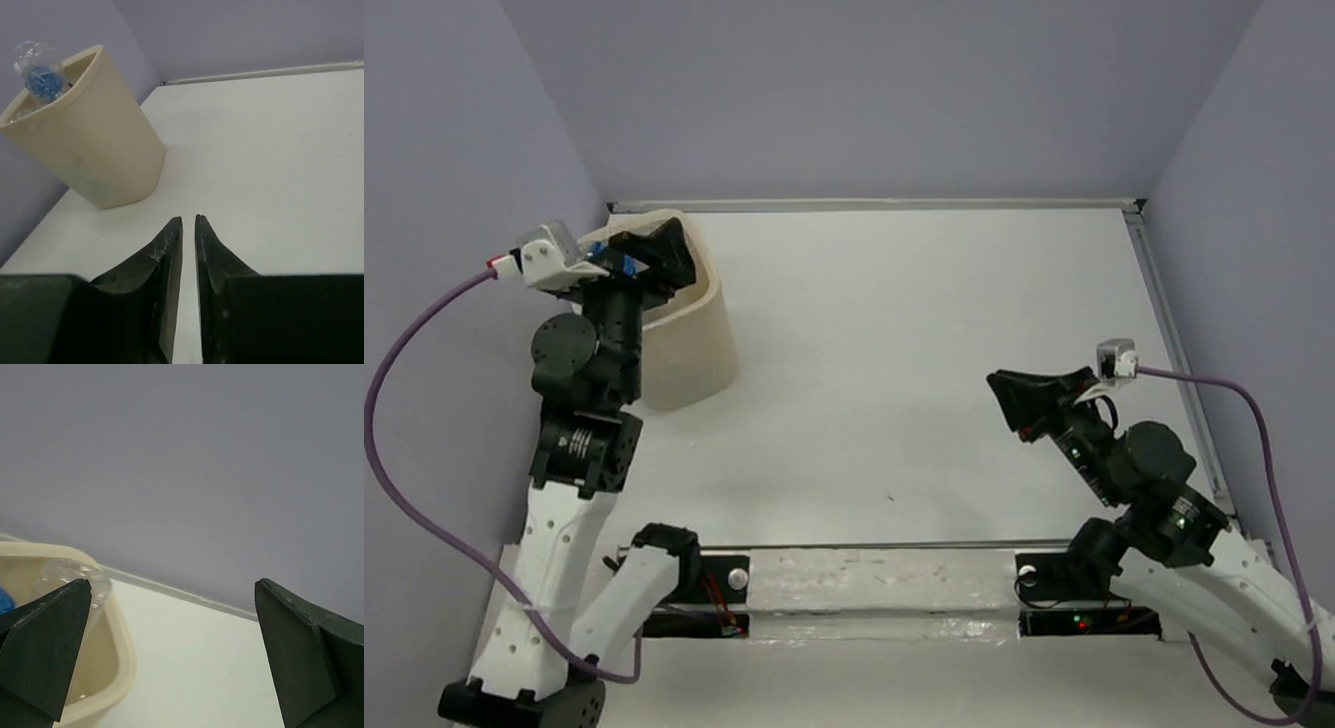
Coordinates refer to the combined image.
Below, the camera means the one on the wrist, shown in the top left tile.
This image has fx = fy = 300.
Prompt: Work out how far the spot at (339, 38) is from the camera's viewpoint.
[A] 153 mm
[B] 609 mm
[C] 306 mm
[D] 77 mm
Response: B

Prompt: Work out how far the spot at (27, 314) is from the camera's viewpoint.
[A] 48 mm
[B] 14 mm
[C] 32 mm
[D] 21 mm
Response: C

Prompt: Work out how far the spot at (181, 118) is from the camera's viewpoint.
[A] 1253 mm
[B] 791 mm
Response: B

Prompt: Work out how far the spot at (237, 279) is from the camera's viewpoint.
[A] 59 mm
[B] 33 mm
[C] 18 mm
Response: B

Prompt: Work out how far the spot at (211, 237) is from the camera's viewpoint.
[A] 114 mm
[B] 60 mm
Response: A

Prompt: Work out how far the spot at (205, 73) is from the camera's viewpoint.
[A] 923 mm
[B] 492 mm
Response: A

